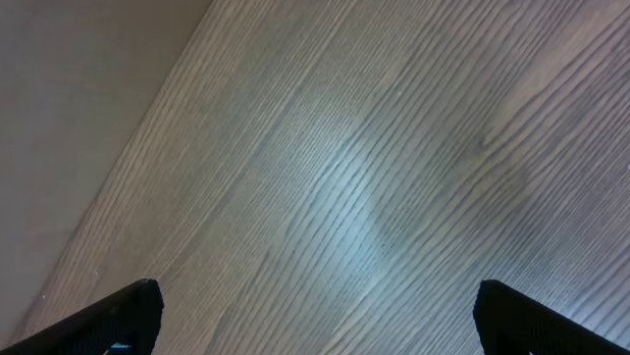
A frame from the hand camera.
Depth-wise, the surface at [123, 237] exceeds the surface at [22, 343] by 40 cm.
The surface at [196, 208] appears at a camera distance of 43 cm.
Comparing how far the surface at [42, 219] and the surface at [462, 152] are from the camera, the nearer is the surface at [462, 152].
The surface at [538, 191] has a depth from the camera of 33 cm.
